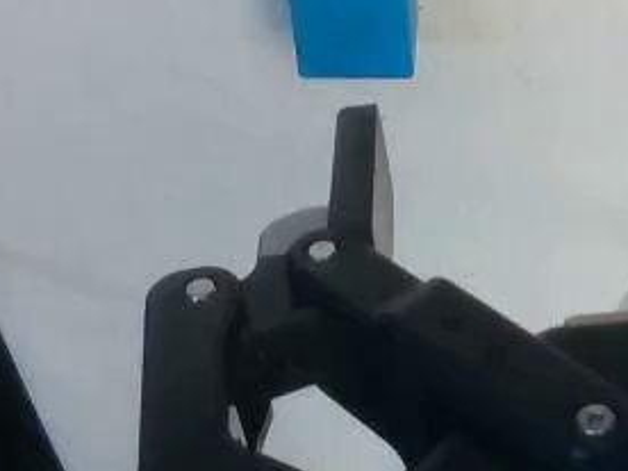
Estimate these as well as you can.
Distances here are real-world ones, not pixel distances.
pixel (x=217, y=10) to pixel (x=444, y=58) straight line - 106 mm.
pixel (x=306, y=55) or pixel (x=142, y=251) farther away - Pixel (x=142, y=251).
distance from camera to pixel (x=171, y=183) - 719 mm.
